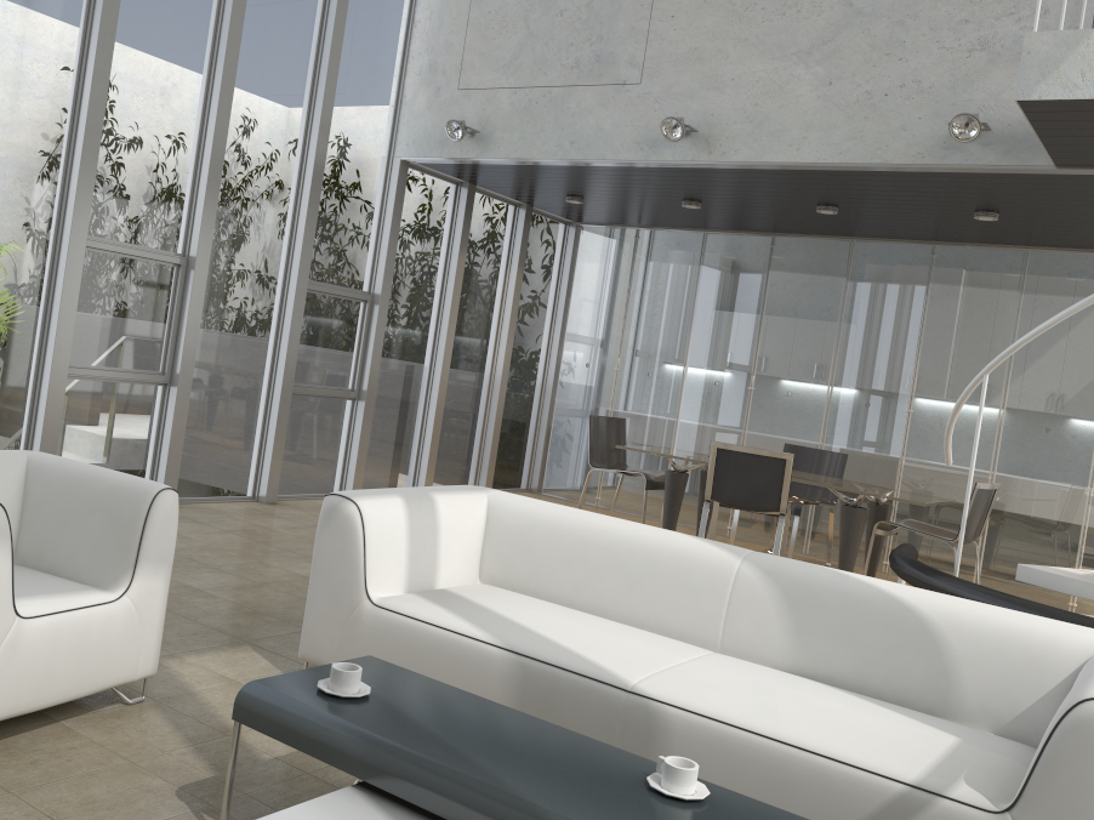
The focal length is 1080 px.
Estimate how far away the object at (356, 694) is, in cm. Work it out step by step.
Endpoints: (316, 686), (371, 691)
Actual span ≈ 13.4 cm
Span in the image = √((371 - 316)² + (691 - 686)²) = 55 px
Depth = focal length · actual span / span in the image = 1080 · 13.4 / 55 = 263.1 cm
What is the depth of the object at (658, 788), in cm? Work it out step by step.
Endpoints: (645, 781), (710, 793)
Actual span ≈ 14.2 cm
Span in the image = √((710 - 645)² + (793 - 781)²) = 66 px
Depth = focal length · actual span / span in the image = 1080 · 14.2 / 66 = 232.4 cm
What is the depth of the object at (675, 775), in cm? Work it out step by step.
Endpoints: (656, 771), (698, 771)
Actual span ≈ 9.2 cm
Span in the image = 698 - 656 = 42 px
Depth = focal length · actual span / span in the image = 1080 · 9.2 / 42 = 236.6 cm
